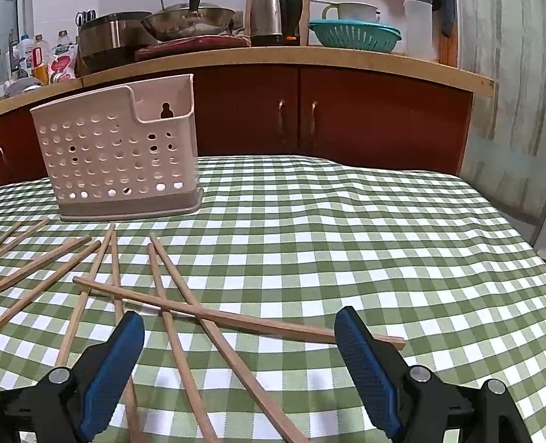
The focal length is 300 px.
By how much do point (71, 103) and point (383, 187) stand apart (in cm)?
38.8

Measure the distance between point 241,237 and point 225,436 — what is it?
0.594ft

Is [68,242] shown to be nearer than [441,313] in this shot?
No

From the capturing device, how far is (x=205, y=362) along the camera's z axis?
156mm

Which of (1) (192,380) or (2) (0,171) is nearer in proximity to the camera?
(1) (192,380)

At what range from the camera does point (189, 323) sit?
184mm

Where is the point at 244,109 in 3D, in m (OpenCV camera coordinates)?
(-0.059, -0.259, 0.649)

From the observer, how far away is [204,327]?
181mm

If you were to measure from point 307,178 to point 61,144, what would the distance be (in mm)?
304

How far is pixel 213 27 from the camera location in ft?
2.666

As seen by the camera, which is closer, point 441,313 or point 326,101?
point 441,313

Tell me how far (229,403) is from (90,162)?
0.267m

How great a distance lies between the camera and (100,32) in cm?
76.5

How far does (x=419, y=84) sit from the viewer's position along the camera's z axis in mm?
489

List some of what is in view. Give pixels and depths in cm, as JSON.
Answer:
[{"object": "wooden counter", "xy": [332, 58], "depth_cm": 51.4}, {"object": "kettle", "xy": [276, 14], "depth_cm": 68.3}]

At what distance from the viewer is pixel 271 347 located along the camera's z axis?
0.169 metres

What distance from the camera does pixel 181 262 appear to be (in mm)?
240

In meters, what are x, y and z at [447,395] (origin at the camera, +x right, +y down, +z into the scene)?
(0.052, 0.048, 0.064)
